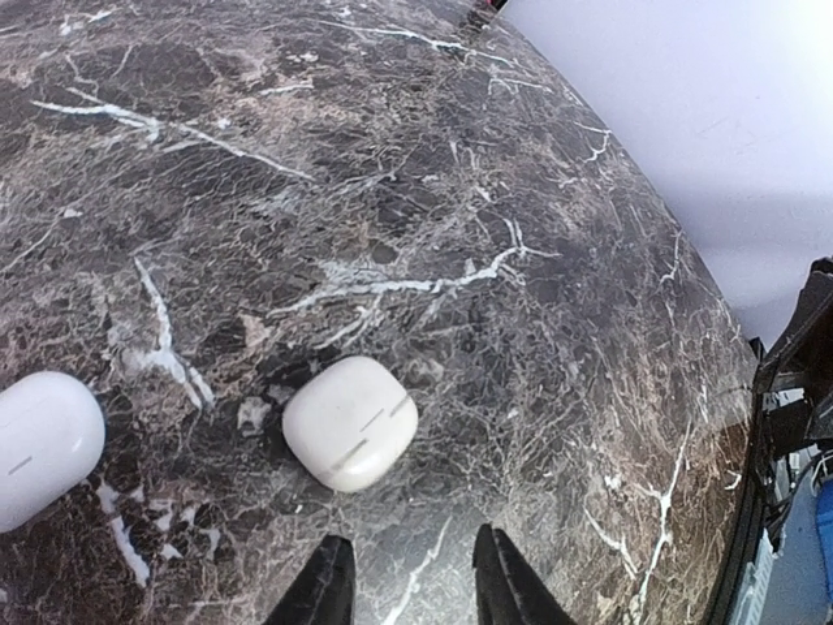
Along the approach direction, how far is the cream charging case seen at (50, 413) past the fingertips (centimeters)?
2.3 cm
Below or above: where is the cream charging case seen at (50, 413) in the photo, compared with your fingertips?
above
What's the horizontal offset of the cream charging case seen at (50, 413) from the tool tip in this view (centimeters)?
left: 11.6 cm
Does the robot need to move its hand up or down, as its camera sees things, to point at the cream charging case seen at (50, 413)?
up
